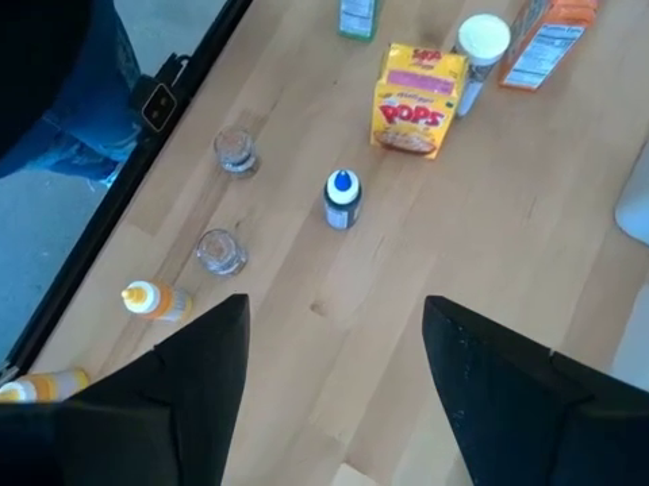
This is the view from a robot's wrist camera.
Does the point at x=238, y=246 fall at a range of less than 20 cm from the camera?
No.
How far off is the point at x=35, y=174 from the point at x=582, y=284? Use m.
1.551
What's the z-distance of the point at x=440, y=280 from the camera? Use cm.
45.5
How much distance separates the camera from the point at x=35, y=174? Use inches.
54.5
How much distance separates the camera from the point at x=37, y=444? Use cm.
3.3
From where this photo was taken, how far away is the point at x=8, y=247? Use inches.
52.5
